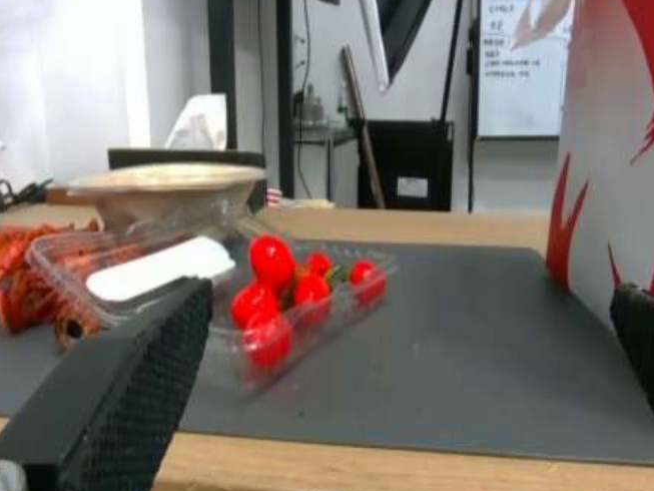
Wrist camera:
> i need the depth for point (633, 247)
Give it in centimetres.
~30.0cm
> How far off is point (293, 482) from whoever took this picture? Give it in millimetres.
~219mm
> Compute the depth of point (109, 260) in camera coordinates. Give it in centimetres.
~39.9cm
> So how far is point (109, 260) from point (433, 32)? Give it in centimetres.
~258.7cm
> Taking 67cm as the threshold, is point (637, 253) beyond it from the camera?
no
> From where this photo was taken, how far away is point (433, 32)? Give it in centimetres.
~270.3cm
